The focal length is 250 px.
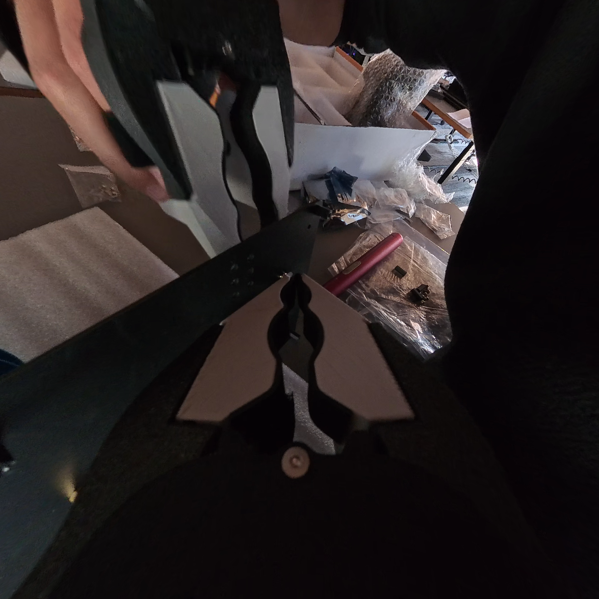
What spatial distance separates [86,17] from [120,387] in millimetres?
117

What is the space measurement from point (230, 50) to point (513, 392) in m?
0.23

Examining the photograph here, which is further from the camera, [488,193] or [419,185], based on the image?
[419,185]

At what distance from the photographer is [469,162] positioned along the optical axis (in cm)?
351.5

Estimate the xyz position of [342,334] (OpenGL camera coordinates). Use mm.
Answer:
(15, -13, -91)

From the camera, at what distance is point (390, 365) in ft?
0.26

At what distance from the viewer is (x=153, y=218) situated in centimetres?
26.0

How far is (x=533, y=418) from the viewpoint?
5.63 inches

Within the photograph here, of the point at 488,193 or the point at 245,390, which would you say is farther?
the point at 488,193

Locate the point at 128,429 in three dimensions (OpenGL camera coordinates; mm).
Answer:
(-42, -32, -61)

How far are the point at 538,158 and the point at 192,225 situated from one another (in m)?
0.19

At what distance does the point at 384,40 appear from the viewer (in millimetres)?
221

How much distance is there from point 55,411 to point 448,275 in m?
0.24

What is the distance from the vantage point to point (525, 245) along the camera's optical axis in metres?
0.15

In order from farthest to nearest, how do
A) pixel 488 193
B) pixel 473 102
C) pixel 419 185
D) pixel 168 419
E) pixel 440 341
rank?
pixel 419 185
pixel 440 341
pixel 473 102
pixel 488 193
pixel 168 419

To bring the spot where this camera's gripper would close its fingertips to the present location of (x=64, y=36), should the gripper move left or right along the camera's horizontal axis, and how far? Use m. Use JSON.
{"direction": "left", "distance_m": 0.087}

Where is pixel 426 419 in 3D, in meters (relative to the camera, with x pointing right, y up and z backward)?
(0.032, -0.030, -0.064)

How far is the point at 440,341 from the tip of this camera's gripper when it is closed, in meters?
0.21

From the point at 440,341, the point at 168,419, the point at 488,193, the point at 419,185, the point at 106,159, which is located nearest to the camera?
the point at 168,419

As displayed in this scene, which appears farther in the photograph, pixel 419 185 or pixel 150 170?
pixel 419 185

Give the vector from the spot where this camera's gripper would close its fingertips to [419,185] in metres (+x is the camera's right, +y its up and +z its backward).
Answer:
(0.194, 0.170, -0.256)

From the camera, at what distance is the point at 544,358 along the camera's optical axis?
0.14 meters

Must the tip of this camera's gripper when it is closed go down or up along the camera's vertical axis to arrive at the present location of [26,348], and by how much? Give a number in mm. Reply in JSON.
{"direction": "down", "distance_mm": 48}

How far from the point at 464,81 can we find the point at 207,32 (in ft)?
0.65

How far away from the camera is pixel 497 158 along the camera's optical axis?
162mm

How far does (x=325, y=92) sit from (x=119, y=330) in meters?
0.47

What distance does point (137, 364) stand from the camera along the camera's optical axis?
0.09 metres
